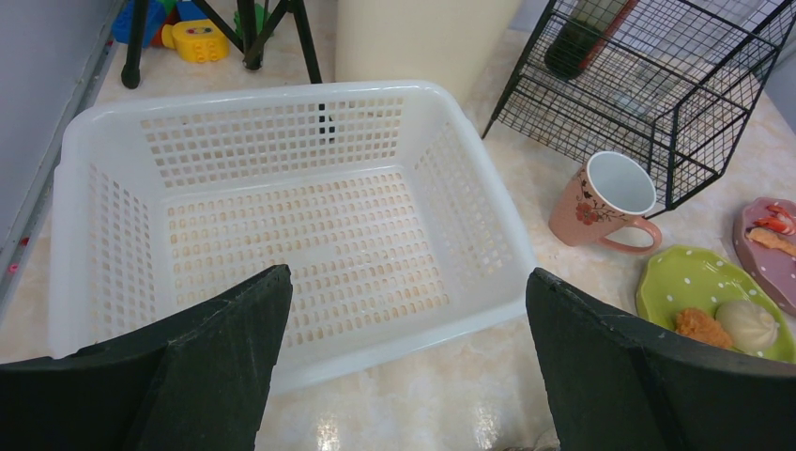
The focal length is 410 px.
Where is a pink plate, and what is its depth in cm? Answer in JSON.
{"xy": [770, 265], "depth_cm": 54.2}
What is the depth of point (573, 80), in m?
0.66
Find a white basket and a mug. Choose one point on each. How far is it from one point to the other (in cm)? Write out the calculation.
White basket: at (329, 178), depth ≈ 46.3 cm
Mug: at (592, 215), depth ≈ 42.9 cm
Gap across the image ≈ 28.8 cm
Depth gap = 46.3 - 42.9 = 3.4 cm
Straight-line distance = sqrt(gap across the image^2 + depth gap^2) = sqrt(28.8^2 + 3.4^2) = 29.0 cm
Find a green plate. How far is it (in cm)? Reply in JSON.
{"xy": [689, 279], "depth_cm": 50.3}
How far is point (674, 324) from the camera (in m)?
0.46
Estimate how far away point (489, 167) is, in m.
0.39
